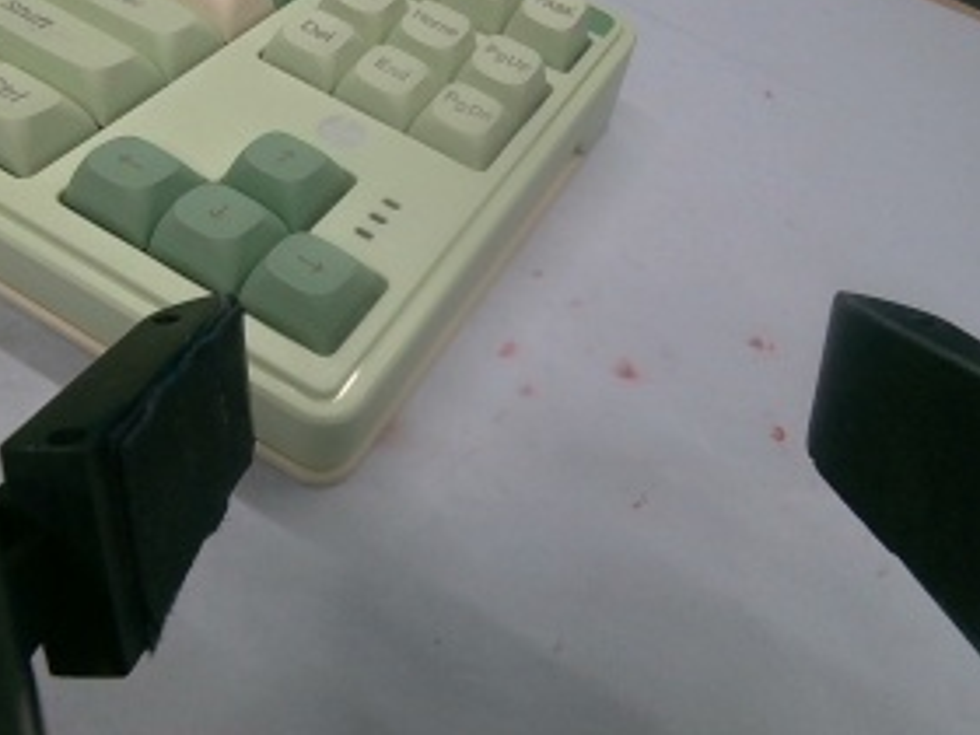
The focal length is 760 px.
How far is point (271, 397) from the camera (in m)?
0.123
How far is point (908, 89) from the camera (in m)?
0.307
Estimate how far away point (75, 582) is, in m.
0.065
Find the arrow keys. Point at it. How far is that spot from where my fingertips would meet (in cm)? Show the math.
Where the fingertips would meet: pixel (531, 359), depth: about 11.2 cm
Arrow keys: pixel (232, 218), depth: about 13.1 cm
Ahead = object depth - fingertip depth = 13.1 - 11.2 = 1.9 cm
Right of the fingertips: about -5.0 cm
Down from the fingertips: about -2.3 cm
Straight-line distance = sqrt(ahead^2 + right^2 + down^2) = sqrt(1.9^2 + (-5.0)^2 + (-2.3)^2) = 5.8 cm
